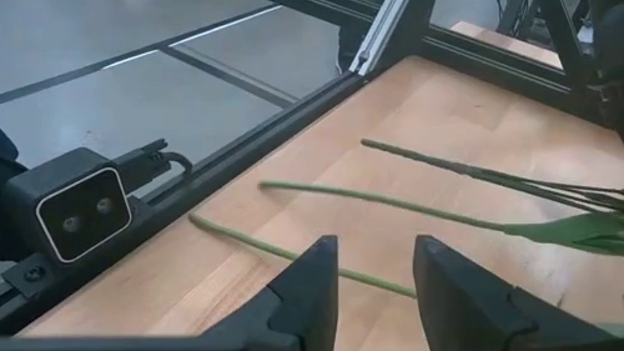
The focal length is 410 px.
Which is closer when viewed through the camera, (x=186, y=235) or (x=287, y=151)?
(x=186, y=235)

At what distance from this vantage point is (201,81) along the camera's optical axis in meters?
1.986

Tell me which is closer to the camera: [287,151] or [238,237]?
[238,237]

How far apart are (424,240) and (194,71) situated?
2.112 m

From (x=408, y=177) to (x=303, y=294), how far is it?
26.4 centimetres

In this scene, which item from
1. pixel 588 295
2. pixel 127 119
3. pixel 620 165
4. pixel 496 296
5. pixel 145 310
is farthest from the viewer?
pixel 127 119

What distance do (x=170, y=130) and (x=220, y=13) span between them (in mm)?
1341

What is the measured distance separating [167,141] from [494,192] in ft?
4.808

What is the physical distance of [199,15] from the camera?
2620 millimetres

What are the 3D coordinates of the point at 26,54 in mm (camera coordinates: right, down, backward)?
(-1322, -561, -2012)

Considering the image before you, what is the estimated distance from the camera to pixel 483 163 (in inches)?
13.74

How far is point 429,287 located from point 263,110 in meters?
1.780

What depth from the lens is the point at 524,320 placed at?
0.062m

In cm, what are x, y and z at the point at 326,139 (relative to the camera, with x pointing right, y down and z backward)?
(1.3, -3.1, -35.4)

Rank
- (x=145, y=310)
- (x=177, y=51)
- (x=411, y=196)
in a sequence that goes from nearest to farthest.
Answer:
(x=145, y=310), (x=411, y=196), (x=177, y=51)

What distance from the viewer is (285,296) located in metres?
0.072

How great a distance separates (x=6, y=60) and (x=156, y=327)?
224.8cm

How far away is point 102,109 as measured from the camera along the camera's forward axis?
173.0 cm

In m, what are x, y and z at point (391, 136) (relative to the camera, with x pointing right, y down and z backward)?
(0.072, -0.035, -0.367)

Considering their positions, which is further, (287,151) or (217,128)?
(217,128)

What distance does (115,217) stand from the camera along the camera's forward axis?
0.231 m

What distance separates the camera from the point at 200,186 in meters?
0.289

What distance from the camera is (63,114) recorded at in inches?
66.22
